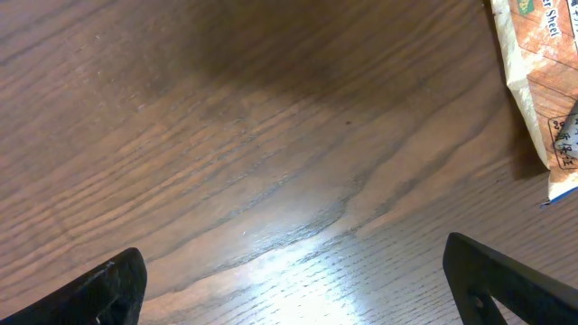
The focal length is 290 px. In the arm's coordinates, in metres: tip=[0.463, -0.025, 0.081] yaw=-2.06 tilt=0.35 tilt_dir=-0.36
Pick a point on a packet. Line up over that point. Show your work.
Packet: pixel (536, 23)
Spot straight below the gripper: (293, 206)
Offset right in the picture ~ 0.121 m
Offset up in the picture ~ 0.100 m
Picture right, in the arm's axes = (cos(yaw), sin(yaw)) = (cos(-2.06), sin(-2.06)) = (-0.470, -0.883)
Picture up, in the arm's axes = (-sin(yaw), cos(yaw)) = (0.883, -0.470)
Move = offset right * picture right + offset up * picture up = 0.121 * (-0.470, -0.883) + 0.100 * (0.883, -0.470) = (0.031, -0.154) m
Target = tip + move = (0.463, -0.025) + (0.031, -0.154) = (0.494, -0.179) m
Distance to move = sqrt(0.031**2 + (-0.154)**2) = 0.157 m
Already lined up (within 0.02 m)? 0.157 >= 0.02, so no
